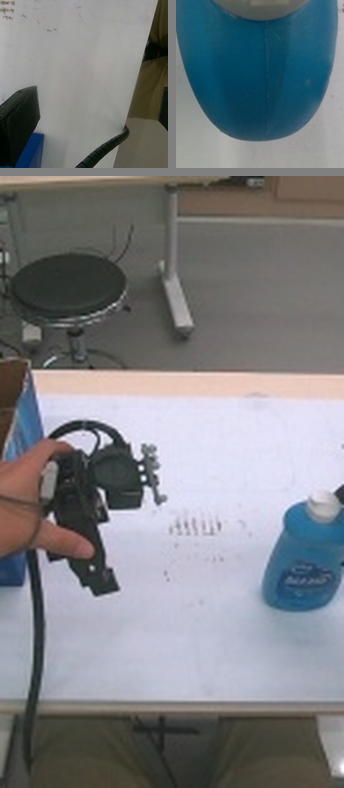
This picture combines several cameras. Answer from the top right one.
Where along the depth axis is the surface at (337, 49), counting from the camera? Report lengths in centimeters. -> Approx. 24.2 cm.
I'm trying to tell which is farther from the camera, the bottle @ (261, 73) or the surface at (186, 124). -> The surface at (186, 124).
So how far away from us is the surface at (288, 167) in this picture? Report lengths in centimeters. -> Approx. 22.6 cm.
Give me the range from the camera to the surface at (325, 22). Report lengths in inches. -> Approx. 2.6 in.
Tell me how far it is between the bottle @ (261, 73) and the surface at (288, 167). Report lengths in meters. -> Approx. 0.184 m.
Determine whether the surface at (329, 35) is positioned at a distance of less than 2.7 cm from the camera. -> No.
